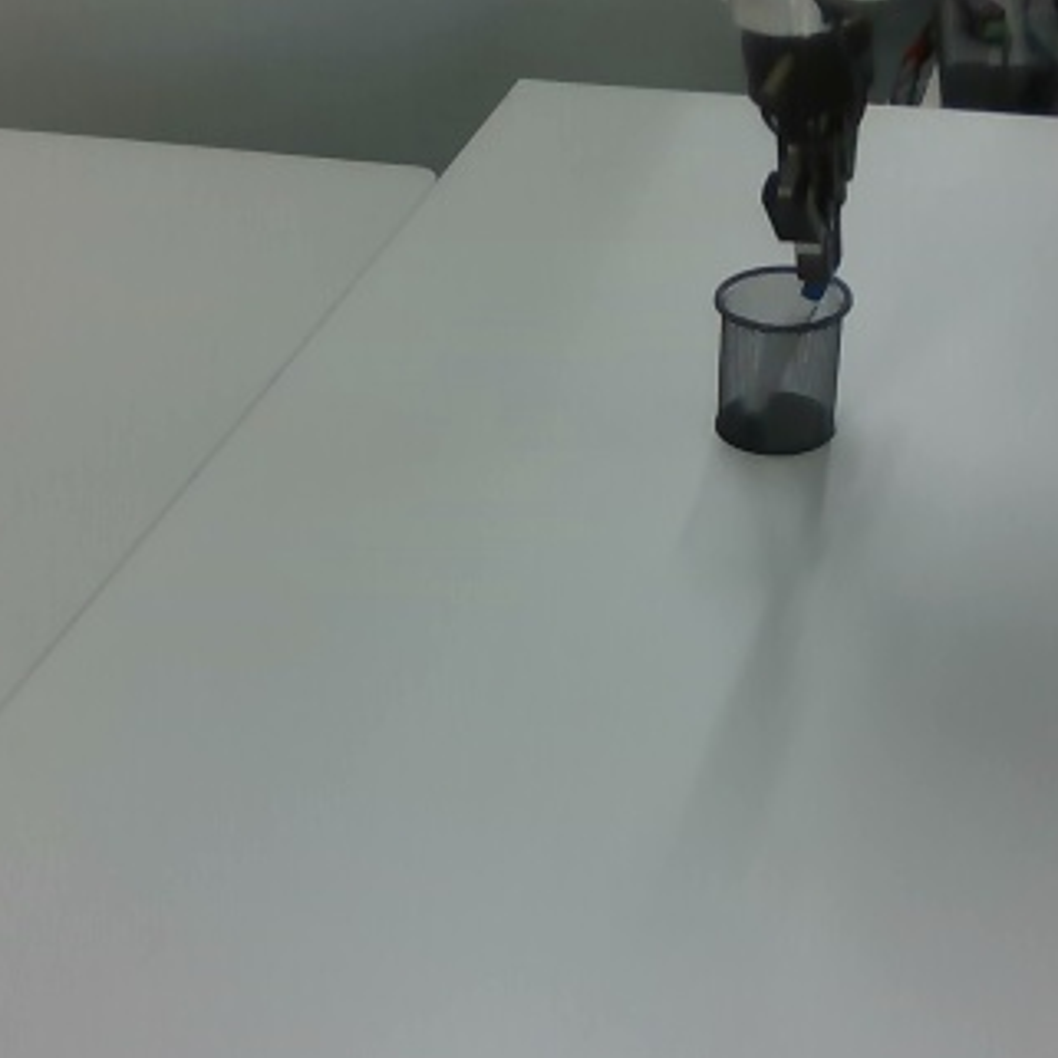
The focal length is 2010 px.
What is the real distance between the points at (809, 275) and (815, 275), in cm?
0.5
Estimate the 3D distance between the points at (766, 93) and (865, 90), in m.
0.057
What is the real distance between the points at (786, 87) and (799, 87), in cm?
0.8
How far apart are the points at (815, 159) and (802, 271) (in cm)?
8.9
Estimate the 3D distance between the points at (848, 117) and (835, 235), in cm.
8.5
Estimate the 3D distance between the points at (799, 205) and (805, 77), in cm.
7.3
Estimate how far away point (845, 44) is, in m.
1.145
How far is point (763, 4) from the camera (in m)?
1.128
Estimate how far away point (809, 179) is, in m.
1.207
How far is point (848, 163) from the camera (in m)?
1.238
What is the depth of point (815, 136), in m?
1.185
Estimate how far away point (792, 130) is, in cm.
118.0
